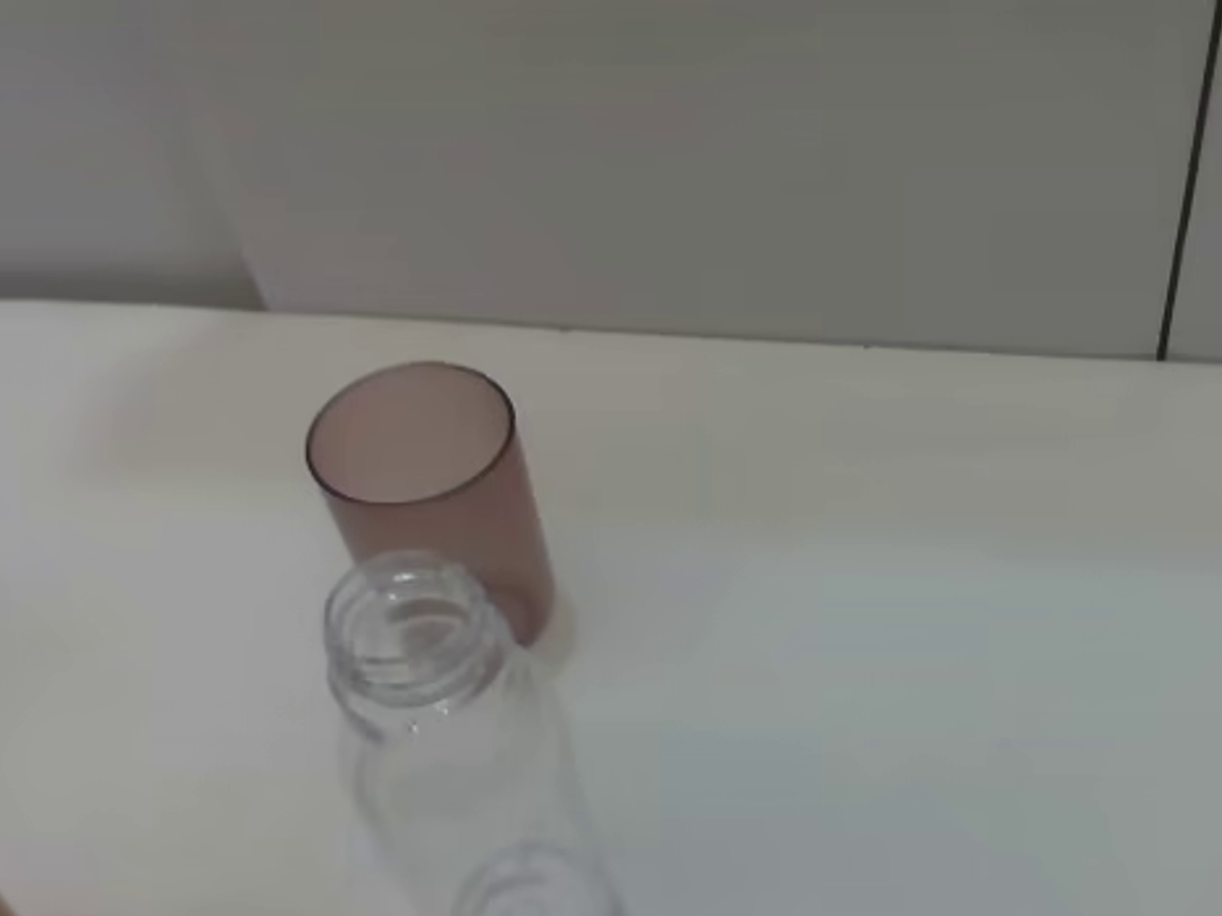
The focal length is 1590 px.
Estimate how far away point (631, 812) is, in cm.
53.2
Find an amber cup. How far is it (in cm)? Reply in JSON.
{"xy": [417, 459], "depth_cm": 54.3}
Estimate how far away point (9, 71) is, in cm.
63.1
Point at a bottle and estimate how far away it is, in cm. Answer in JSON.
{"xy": [459, 773], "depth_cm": 41.1}
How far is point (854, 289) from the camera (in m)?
0.668
